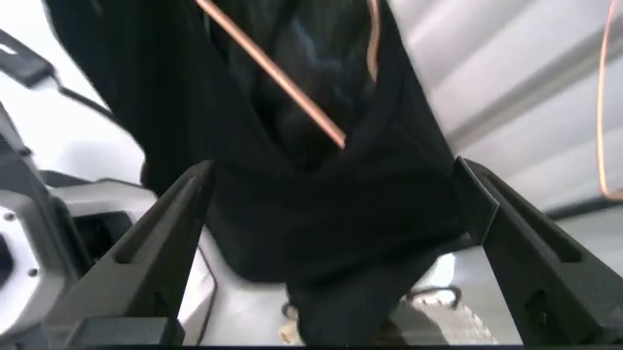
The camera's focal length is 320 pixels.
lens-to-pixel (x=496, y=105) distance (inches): 34.8
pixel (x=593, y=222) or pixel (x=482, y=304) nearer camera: pixel (x=593, y=222)
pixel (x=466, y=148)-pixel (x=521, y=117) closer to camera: pixel (x=521, y=117)
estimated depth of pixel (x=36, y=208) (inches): 12.4
